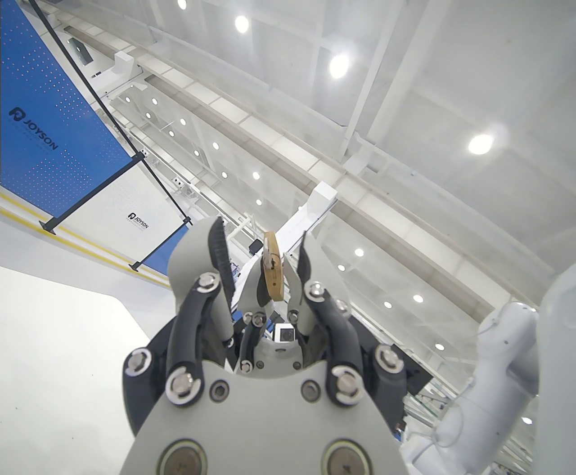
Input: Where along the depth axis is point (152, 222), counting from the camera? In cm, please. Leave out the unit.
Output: 296.1
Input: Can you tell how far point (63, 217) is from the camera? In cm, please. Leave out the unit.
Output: 196.9
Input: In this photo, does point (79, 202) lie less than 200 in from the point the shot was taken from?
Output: yes
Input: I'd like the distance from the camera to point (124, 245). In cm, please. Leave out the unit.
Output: 284.3
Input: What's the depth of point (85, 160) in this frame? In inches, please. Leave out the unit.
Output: 71.8
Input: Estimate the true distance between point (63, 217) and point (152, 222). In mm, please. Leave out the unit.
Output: 1052
